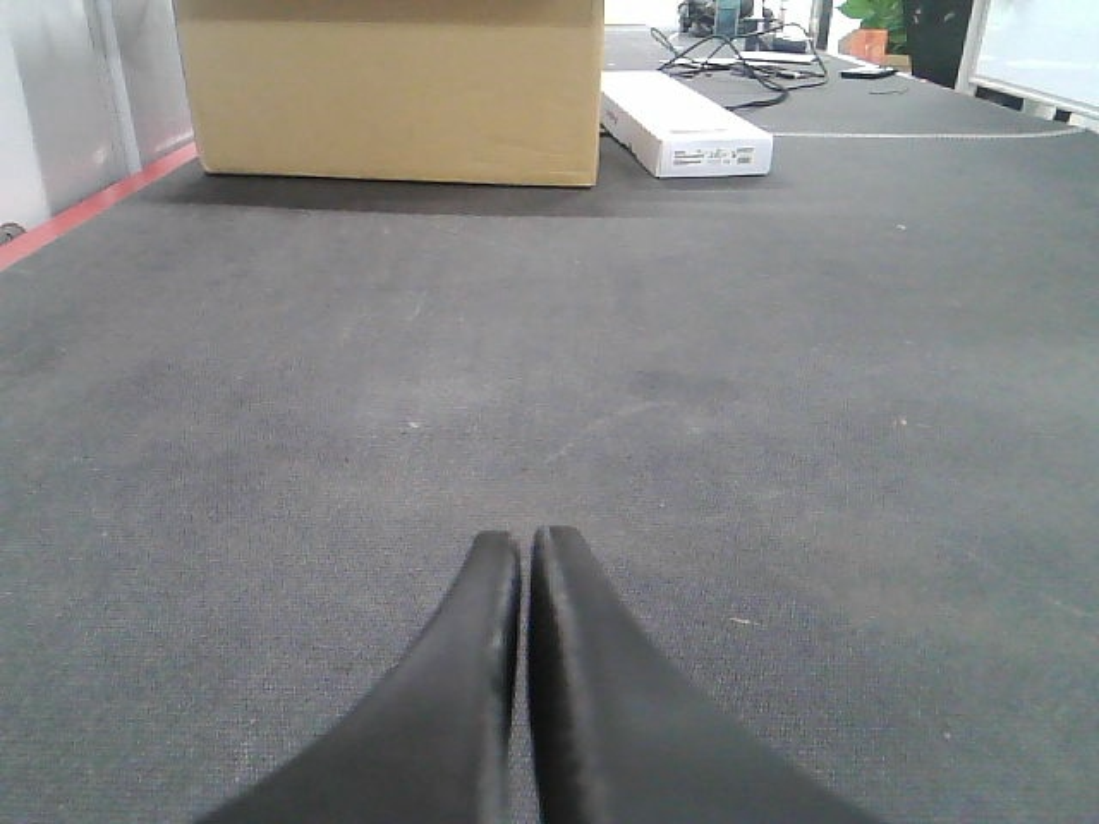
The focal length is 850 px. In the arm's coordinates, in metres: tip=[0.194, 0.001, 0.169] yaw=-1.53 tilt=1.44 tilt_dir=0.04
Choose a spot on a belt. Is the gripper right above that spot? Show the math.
Belt: pixel (773, 393)
Where the gripper would land: below the picture
Error right in the picture ~ 0.156 m
Error up in the picture ~ 0.356 m
Picture right, in the arm's axes = (cos(yaw), sin(yaw)) = (cos(-1.53), sin(-1.53)) = (0.041, -0.999)
Picture up, in the arm's axes = (-sin(yaw), cos(yaw)) = (0.999, 0.041)
Move = error right * picture right + error up * picture up = 0.156 * (0.041, -0.999) + 0.356 * (0.999, 0.041) = (0.362, -0.141) m
Goal = tip + move = (0.194, 0.001) + (0.362, -0.141) = (0.556, -0.140) m
Length of the move = sqrt(0.362**2 + (-0.141)**2) = 0.388 m
Lined up (within 0.02 m)? 0.388 >= 0.02, so no
